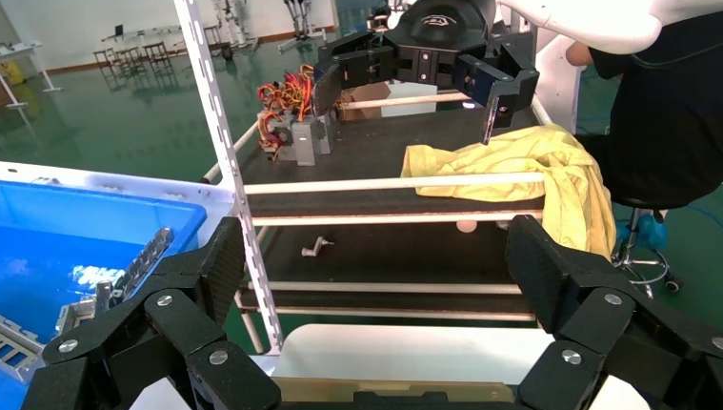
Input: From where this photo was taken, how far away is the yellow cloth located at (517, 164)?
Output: The range from the camera to the yellow cloth located at (517, 164) is 109.1 centimetres.
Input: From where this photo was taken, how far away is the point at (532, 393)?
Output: The range from the camera to the point at (532, 393) is 7.5 centimetres.
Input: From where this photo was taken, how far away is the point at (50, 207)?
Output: The range from the camera to the point at (50, 207) is 55.0 centimetres.
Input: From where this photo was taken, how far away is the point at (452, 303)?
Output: The range from the camera to the point at (452, 303) is 125.7 centimetres.
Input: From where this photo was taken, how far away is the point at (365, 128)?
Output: The range from the camera to the point at (365, 128) is 160.6 centimetres.
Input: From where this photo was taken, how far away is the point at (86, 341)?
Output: The range from the camera to the point at (86, 341) is 9.0 centimetres.
